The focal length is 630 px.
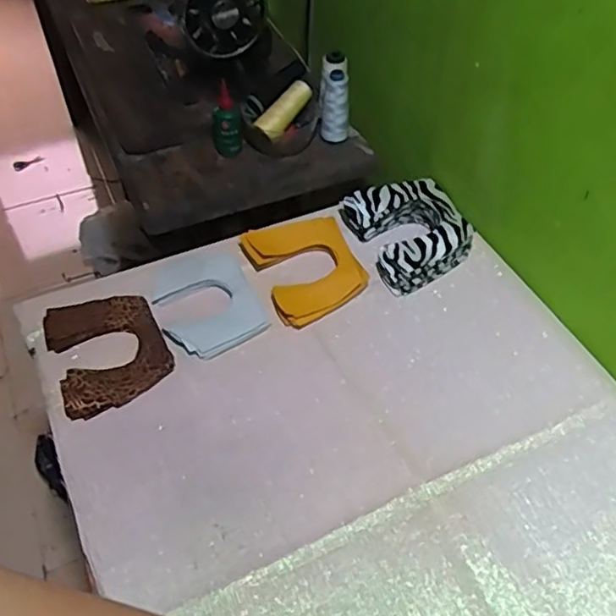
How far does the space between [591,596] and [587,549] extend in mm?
45

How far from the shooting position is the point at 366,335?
0.784 meters

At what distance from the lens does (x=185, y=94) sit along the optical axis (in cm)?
108.0

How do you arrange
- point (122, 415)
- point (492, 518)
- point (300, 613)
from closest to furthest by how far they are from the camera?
point (300, 613) < point (492, 518) < point (122, 415)

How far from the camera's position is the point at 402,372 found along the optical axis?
0.748 meters

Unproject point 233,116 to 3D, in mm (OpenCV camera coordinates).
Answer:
(-117, -298, 985)

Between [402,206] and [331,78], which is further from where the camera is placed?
[331,78]

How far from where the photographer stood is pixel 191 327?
2.523 ft

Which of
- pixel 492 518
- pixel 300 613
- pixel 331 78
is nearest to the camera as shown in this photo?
pixel 300 613

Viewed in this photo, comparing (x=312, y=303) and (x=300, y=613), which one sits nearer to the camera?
(x=300, y=613)

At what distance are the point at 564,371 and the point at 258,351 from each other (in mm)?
364

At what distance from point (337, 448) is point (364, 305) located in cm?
21.0

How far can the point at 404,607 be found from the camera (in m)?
0.575

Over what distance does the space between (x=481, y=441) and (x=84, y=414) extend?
0.437m

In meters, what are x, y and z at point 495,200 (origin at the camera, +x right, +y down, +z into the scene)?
(0.257, -0.148, 0.868)

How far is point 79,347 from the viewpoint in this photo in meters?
0.757

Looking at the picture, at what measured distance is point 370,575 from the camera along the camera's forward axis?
59.2cm

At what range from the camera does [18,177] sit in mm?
2337

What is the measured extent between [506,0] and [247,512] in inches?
25.87

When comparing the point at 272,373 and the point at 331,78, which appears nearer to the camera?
the point at 272,373

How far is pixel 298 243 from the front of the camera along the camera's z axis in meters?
0.853

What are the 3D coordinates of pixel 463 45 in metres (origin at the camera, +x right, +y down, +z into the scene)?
(0.212, -0.359, 0.866)

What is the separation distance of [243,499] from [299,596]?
0.110m
